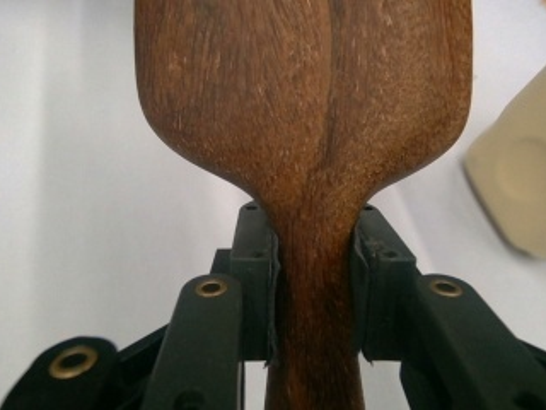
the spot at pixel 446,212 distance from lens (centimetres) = 21.9
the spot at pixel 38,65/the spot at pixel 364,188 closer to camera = spot at pixel 364,188
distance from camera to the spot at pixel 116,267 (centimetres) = 17.1
